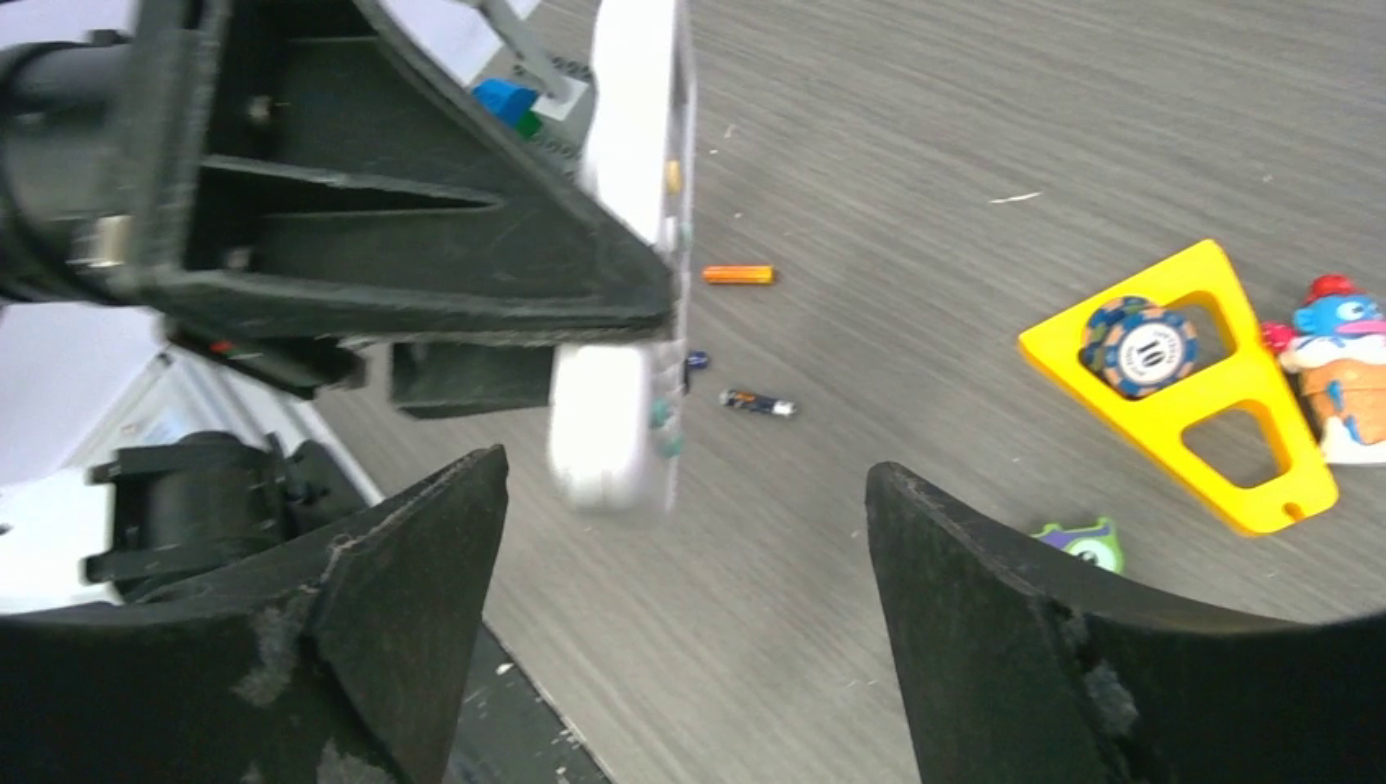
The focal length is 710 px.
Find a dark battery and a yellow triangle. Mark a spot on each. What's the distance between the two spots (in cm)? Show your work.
Dark battery: pixel (757, 402), depth ≈ 38.8 cm
Yellow triangle: pixel (1180, 400), depth ≈ 31.0 cm
Difference in the image plane ≈ 18.1 cm
Depth difference = 38.8 − 31.0 = 7.8 cm
Straight-line distance = √(difference in the image plane² + depth difference²) = √(18.1² + 7.8²) = 19.7 cm
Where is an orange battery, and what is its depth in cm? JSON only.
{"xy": [737, 275], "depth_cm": 41.9}
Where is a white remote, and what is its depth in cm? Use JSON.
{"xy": [613, 441], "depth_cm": 12.8}
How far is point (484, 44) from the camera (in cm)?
59.0
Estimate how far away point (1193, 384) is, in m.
0.31
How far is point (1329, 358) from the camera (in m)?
0.28
